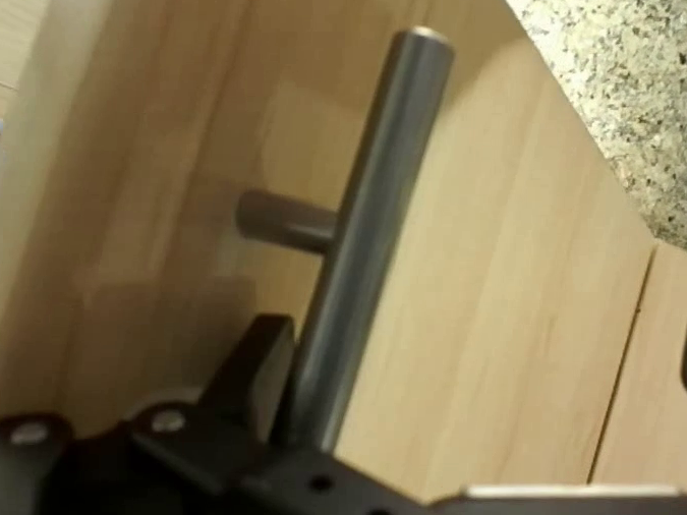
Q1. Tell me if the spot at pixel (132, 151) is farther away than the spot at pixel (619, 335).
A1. no

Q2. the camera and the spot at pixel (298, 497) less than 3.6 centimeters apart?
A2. no

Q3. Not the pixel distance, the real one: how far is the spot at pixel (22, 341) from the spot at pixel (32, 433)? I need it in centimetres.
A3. 1.4 centimeters

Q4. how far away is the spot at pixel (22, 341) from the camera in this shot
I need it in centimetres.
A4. 11.3 centimeters

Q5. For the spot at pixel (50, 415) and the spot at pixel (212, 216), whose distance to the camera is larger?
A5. the spot at pixel (212, 216)

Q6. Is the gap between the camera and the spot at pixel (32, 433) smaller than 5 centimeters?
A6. no

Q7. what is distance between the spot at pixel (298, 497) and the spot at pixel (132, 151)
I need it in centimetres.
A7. 6.3 centimeters

